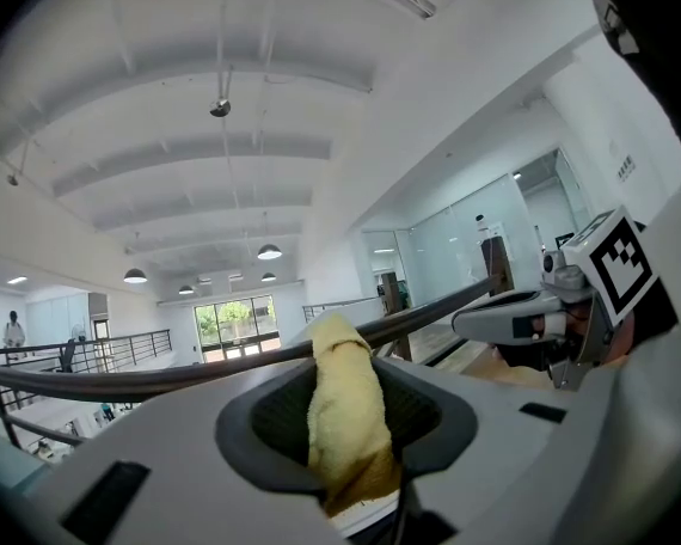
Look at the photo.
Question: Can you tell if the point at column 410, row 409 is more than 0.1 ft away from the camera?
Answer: yep

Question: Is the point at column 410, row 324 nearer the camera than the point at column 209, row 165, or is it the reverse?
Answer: the point at column 410, row 324

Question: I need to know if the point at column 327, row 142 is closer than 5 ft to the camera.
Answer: nope

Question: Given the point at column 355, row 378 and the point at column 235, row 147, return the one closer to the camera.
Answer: the point at column 355, row 378

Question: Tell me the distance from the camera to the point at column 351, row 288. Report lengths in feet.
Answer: approx. 12.1 ft

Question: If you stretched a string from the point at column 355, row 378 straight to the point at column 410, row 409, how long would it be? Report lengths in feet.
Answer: approx. 0.1 ft

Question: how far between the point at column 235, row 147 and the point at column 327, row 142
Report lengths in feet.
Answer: approx. 5.2 ft

